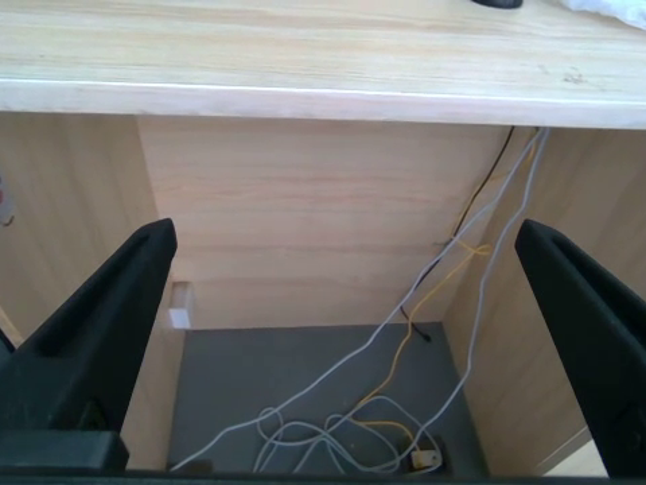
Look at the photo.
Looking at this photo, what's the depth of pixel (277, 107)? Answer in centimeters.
26.8 cm.

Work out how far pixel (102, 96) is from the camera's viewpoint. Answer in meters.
0.254 m.

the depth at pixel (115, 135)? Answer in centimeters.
64.9 cm.

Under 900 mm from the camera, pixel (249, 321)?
No.

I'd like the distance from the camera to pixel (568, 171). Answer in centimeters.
76.9 cm.

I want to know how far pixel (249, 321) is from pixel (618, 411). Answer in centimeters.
115.4 cm.

